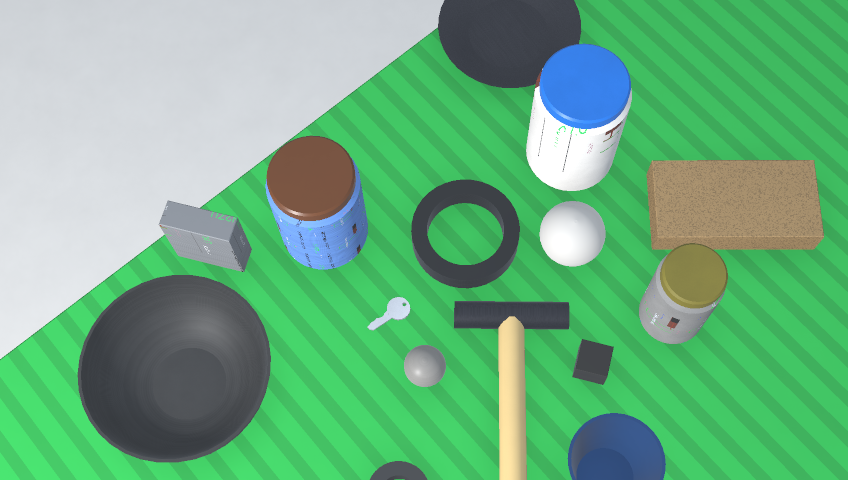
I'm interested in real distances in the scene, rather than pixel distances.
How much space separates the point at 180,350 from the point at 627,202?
468 mm

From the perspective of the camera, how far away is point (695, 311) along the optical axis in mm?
1006

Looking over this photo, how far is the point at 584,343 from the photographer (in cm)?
107.3

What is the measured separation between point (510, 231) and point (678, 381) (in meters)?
0.216

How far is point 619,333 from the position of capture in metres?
1.108

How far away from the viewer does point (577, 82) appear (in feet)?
3.407

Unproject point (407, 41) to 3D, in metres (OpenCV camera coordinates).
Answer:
(-0.029, -0.346, 1.991)

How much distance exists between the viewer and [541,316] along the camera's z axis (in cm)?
108.9

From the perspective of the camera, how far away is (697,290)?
99.4 cm

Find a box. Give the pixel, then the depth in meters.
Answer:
[206,236], 1.062 meters

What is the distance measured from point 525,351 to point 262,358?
0.252 metres

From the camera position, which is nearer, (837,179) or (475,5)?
(837,179)

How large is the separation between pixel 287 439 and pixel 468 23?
48.3 cm

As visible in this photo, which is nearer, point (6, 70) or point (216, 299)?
point (216, 299)

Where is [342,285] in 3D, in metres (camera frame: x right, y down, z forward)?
(-0.081, 0.045, 1.131)

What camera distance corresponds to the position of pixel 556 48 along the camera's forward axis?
1212mm

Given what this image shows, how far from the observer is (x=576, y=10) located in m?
1.217

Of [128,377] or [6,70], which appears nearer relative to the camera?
[128,377]
